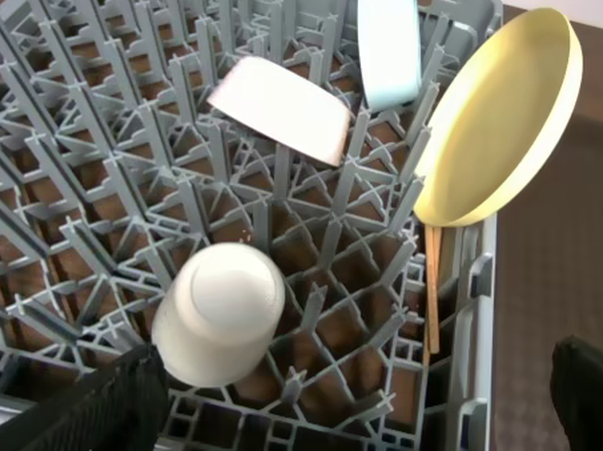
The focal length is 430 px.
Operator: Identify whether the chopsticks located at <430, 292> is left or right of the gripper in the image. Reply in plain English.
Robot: Pretty sure it's right.
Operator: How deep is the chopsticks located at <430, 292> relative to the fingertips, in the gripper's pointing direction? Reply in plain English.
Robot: About 22.0 centimetres, forward only.
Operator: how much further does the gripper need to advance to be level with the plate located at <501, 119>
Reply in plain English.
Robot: 28.1 centimetres along the approach axis.
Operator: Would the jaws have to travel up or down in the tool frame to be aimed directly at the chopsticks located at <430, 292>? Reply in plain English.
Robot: The gripper should go down.
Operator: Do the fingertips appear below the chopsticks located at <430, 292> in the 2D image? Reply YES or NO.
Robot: YES.
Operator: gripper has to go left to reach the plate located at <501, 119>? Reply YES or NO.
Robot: NO
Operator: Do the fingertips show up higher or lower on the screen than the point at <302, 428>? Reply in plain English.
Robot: The fingertips are higher in the camera image.
